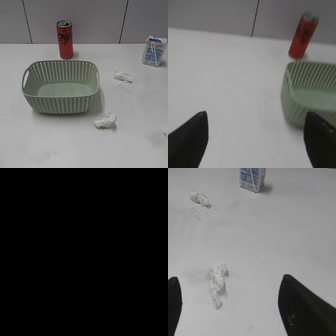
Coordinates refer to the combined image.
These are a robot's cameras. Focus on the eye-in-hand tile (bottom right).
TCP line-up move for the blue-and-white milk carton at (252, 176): Right 6.4 centimetres, up 4.1 centimetres
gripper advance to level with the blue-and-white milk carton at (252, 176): 43.7 centimetres
